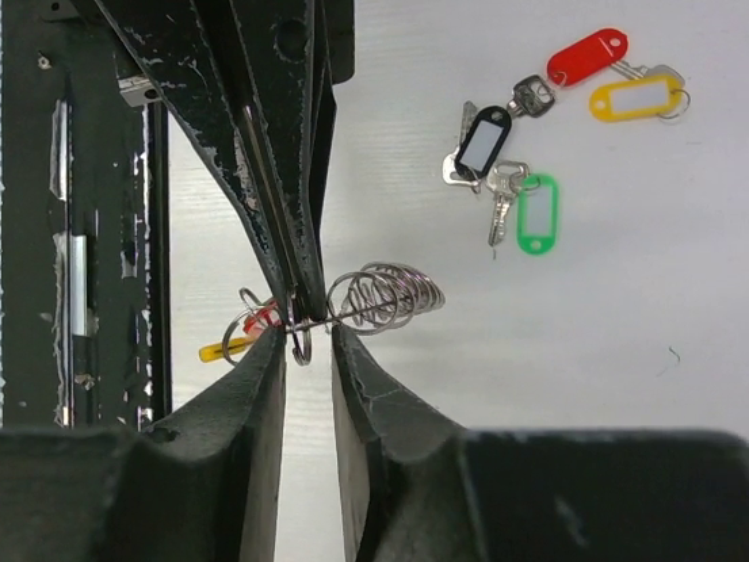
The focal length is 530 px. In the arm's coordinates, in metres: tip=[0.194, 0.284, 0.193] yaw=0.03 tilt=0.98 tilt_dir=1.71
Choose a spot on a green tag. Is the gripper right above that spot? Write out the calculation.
Green tag: at (539, 195)
Going straight down, the gripper lands at: (312, 334)
Error right in the picture ≈ 0.108 m
Error up in the picture ≈ 0.077 m
Picture right, in the arm's axes = (cos(yaw), sin(yaw)) = (cos(0.03), sin(0.03)) = (1.000, 0.030)
Picture up, in the arm's axes = (-sin(yaw), cos(yaw)) = (-0.030, 1.000)
Move = error right · picture right + error up · picture up = 0.108 · (1.000, 0.030) + 0.077 · (-0.030, 1.000) = (0.106, 0.080) m
Target = tip + move = (0.194, 0.284) + (0.106, 0.080) = (0.300, 0.364) m
Length of the move = √(0.106² + 0.080²) = 0.133 m
Lined up (within 0.02 m)? 0.133 ≥ 0.02, so no
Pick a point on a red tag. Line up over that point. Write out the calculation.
Red tag: at (593, 53)
Going straight down, the gripper lands at: (312, 334)
Error right in the picture ≈ 0.142 m
Error up in the picture ≈ 0.160 m
Picture right, in the arm's axes = (cos(yaw), sin(yaw)) = (cos(0.03), sin(0.03)) = (1.000, 0.030)
Picture up, in the arm's axes = (-sin(yaw), cos(yaw)) = (-0.030, 1.000)
Move = error right · picture right + error up · picture up = 0.142 · (1.000, 0.030) + 0.160 · (-0.030, 1.000) = (0.137, 0.164) m
Target = tip + move = (0.194, 0.284) + (0.137, 0.164) = (0.331, 0.448) m
Length of the move = √(0.137² + 0.164²) = 0.214 m
Lined up to begin with (within 0.02 m)? 0.214 ≥ 0.02, so no
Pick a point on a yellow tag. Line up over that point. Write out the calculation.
Yellow tag: at (648, 96)
Going straight down, the gripper lands at: (312, 334)
Error right in the picture ≈ 0.170 m
Error up in the picture ≈ 0.132 m
Picture right, in the arm's axes = (cos(yaw), sin(yaw)) = (cos(0.03), sin(0.03)) = (1.000, 0.030)
Picture up, in the arm's axes = (-sin(yaw), cos(yaw)) = (-0.030, 1.000)
Move = error right · picture right + error up · picture up = 0.170 · (1.000, 0.030) + 0.132 · (-0.030, 1.000) = (0.166, 0.137) m
Target = tip + move = (0.194, 0.284) + (0.166, 0.137) = (0.360, 0.421) m
Length of the move = √(0.166² + 0.137²) = 0.215 m
Lined up to begin with (within 0.02 m)? 0.215 ≥ 0.02, so no
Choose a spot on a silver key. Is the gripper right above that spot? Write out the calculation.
Silver key: at (507, 175)
Going straight down, the gripper lands at: (312, 334)
Error right in the picture ≈ 0.090 m
Error up in the picture ≈ 0.089 m
Picture right, in the arm's axes = (cos(yaw), sin(yaw)) = (cos(0.03), sin(0.03)) = (1.000, 0.030)
Picture up, in the arm's axes = (-sin(yaw), cos(yaw)) = (-0.030, 1.000)
Move = error right · picture right + error up · picture up = 0.090 · (1.000, 0.030) + 0.089 · (-0.030, 1.000) = (0.087, 0.092) m
Target = tip + move = (0.194, 0.284) + (0.087, 0.092) = (0.281, 0.376) m
Length of the move = √(0.087² + 0.092²) = 0.127 m
Lined up (within 0.02 m)? 0.127 ≥ 0.02, so no
